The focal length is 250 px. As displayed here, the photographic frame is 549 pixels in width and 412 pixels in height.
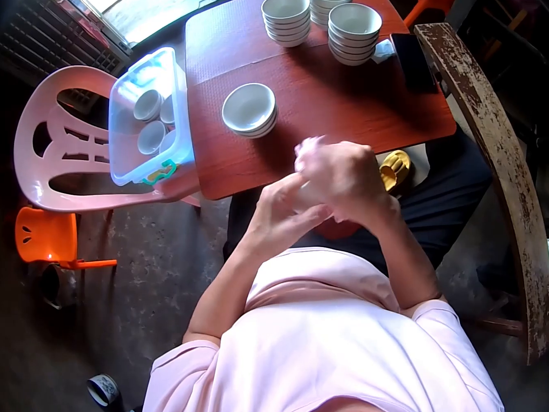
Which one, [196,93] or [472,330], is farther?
[472,330]

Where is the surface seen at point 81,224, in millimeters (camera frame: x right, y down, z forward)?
(-1298, 121, 1302)

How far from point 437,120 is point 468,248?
0.833 meters

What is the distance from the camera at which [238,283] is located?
0.318 meters

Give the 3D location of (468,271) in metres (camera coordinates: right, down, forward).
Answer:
(0.899, 0.321, 0.895)

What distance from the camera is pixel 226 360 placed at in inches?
8.99

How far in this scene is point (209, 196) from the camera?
52.9 centimetres

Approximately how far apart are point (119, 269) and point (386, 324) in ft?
4.614

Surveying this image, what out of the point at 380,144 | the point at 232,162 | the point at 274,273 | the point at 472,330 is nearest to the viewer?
the point at 274,273

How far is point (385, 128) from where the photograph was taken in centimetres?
46.4

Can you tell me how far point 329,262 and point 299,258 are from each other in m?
0.054

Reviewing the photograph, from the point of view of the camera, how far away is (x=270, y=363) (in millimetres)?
222

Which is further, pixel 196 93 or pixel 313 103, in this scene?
pixel 196 93

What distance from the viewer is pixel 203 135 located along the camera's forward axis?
1.768 ft

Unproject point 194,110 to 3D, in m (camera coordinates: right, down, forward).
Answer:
(-0.199, -0.225, 0.551)

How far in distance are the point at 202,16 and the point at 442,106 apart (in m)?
0.713

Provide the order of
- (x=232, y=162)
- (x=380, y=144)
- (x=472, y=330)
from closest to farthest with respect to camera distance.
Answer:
(x=380, y=144), (x=232, y=162), (x=472, y=330)

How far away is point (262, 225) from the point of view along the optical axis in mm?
287

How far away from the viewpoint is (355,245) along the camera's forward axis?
50.6 cm

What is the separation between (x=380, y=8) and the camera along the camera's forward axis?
1.538ft

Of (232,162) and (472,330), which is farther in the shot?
(472,330)

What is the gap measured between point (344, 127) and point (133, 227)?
1200 millimetres

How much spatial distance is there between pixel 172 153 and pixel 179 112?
91 mm
